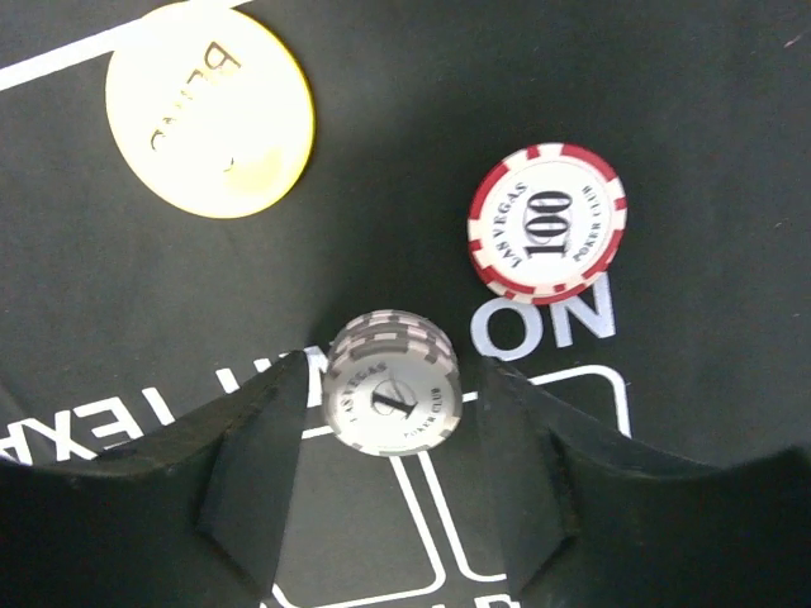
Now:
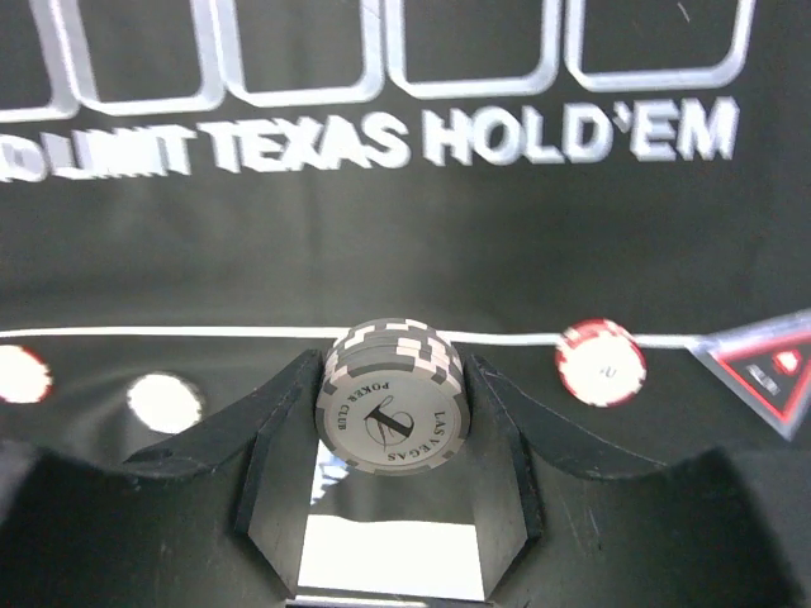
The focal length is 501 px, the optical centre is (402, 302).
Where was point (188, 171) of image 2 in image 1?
out of view
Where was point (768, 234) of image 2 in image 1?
out of view
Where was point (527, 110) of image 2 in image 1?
[432, 607]
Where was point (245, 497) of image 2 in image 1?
on the gripper
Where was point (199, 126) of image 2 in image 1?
out of view
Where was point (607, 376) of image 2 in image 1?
out of view
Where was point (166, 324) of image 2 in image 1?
out of view
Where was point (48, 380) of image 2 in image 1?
out of view
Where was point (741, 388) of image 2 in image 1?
out of view
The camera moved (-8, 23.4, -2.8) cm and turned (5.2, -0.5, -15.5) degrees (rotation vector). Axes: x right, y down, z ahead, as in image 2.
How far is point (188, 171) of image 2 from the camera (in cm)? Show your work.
In image 1: out of view, so can't triangulate
Depth ~ 25.3 cm
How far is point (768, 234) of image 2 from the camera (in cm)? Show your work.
In image 1: out of view, so can't triangulate
Depth ~ 23.1 cm
